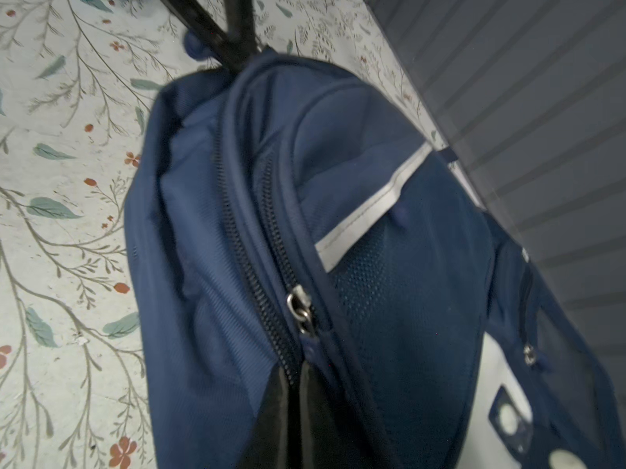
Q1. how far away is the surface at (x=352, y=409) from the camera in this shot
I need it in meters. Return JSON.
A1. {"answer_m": 0.101}

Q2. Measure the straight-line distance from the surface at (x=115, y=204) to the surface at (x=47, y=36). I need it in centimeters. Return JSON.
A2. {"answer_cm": 17.2}

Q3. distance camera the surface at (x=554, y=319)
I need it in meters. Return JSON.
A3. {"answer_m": 0.273}

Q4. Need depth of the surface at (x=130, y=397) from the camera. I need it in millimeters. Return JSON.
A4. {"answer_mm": 158}

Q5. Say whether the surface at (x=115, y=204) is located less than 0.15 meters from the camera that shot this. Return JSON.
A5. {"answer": false}

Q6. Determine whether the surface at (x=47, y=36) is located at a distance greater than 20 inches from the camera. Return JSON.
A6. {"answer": false}

